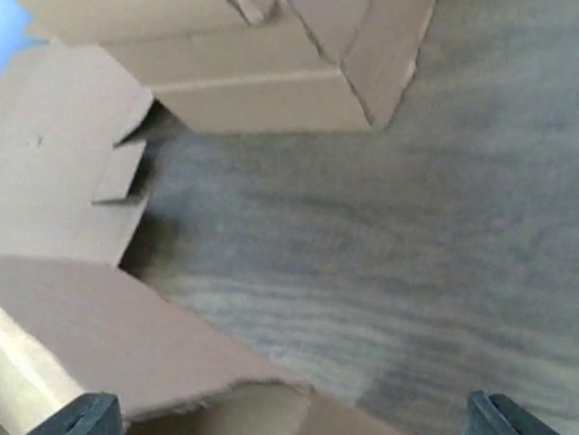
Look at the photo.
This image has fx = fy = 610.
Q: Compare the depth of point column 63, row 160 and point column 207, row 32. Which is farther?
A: Point column 63, row 160
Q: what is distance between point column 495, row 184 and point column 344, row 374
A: Approximately 13.7 centimetres
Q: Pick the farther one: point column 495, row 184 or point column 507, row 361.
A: Point column 495, row 184
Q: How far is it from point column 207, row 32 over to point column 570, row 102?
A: Approximately 21.9 centimetres
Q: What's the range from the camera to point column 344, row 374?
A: Approximately 34.3 centimetres
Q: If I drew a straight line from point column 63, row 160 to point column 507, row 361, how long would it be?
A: Approximately 48.1 centimetres
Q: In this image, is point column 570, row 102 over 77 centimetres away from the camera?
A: No
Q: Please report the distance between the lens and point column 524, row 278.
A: Approximately 31.4 centimetres
